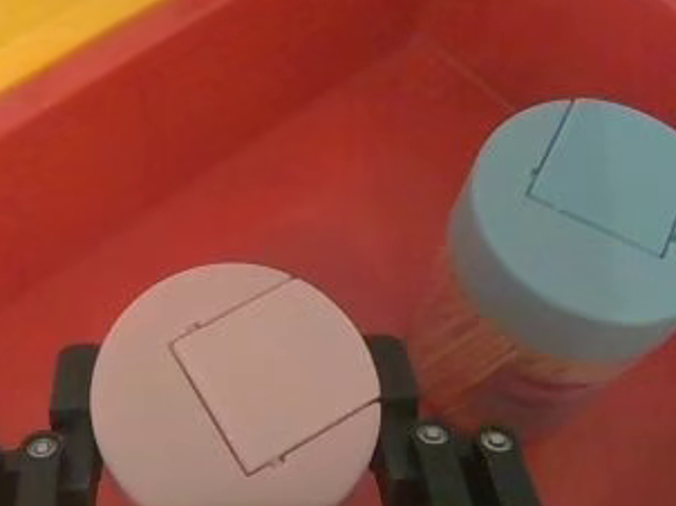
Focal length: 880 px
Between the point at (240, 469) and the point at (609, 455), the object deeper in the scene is the point at (609, 455).
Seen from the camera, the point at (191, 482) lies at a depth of 149 mm.
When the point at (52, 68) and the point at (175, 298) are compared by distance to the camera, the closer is the point at (175, 298).
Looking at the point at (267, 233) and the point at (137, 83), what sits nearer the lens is the point at (137, 83).
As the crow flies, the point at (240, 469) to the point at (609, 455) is 116 mm.
